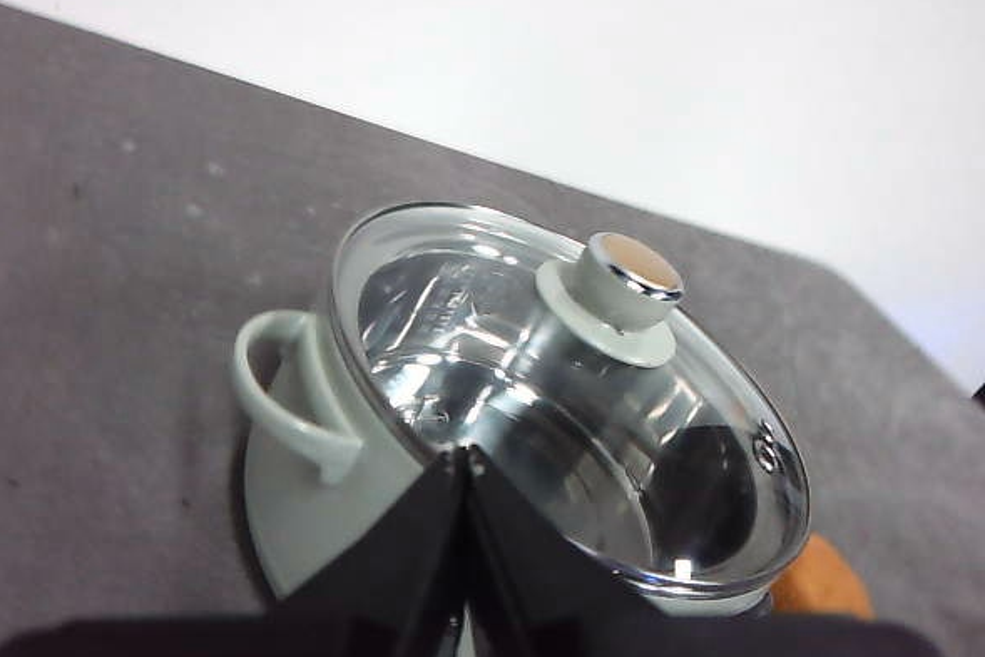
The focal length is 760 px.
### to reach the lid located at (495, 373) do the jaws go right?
Yep.

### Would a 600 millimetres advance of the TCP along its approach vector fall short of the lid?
Nope.

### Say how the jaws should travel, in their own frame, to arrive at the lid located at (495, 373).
20 millimetres right, then 121 millimetres down, then 304 millimetres forward.

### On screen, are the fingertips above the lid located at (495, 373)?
Nope.

